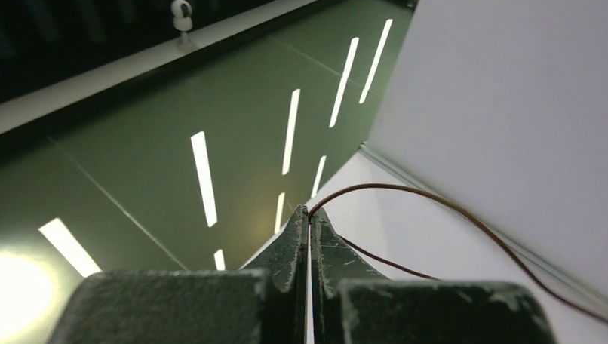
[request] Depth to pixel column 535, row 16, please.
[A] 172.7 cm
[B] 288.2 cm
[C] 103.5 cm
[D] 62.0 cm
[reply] D
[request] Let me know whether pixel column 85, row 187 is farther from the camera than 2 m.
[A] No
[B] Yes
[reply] A
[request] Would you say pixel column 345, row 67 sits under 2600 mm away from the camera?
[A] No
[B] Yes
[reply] B
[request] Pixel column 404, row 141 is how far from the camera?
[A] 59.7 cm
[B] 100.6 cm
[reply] B
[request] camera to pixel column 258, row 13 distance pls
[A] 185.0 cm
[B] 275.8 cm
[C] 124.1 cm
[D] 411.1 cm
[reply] A
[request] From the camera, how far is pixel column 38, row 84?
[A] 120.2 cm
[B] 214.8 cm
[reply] A
